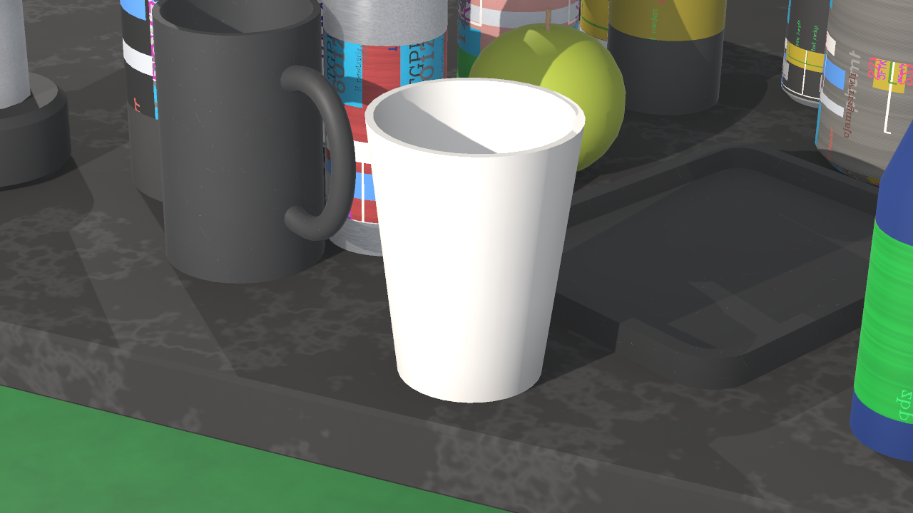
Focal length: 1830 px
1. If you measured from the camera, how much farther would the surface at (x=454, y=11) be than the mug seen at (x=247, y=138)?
about 36.0 cm
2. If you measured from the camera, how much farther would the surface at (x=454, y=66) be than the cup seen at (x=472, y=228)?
about 37.0 cm
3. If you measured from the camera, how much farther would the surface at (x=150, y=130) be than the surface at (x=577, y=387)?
about 13.6 cm
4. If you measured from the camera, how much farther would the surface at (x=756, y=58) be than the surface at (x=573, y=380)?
about 33.4 cm
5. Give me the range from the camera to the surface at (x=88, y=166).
about 86.6 cm
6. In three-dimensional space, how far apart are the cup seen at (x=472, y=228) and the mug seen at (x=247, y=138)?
about 13.7 cm
